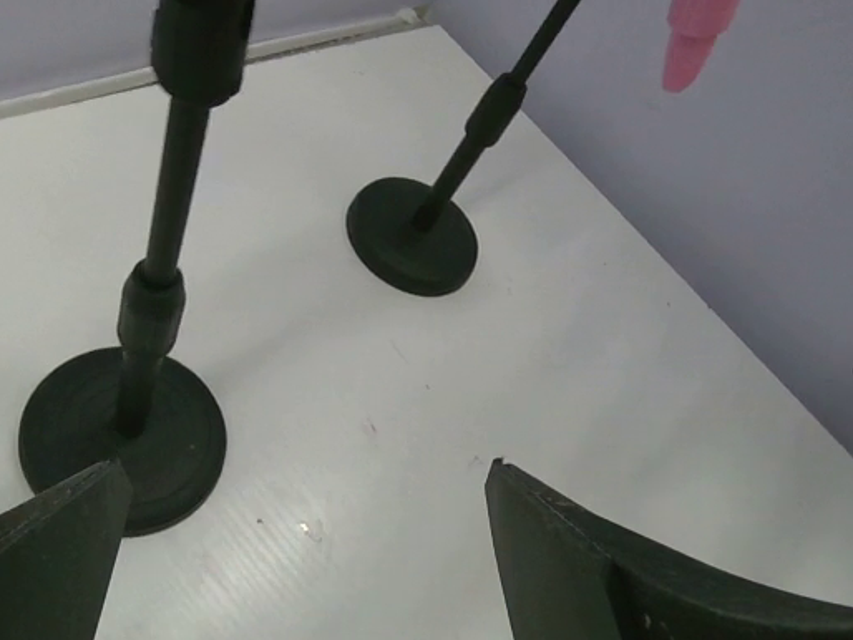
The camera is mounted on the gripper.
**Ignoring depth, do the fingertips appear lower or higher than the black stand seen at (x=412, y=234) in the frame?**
lower

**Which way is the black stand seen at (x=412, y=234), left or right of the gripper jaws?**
right

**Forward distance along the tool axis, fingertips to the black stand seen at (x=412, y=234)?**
0.336 m

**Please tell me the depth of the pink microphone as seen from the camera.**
0.349 m

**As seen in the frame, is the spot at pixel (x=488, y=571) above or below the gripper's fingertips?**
below

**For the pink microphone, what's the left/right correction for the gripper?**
right: 0.199 m

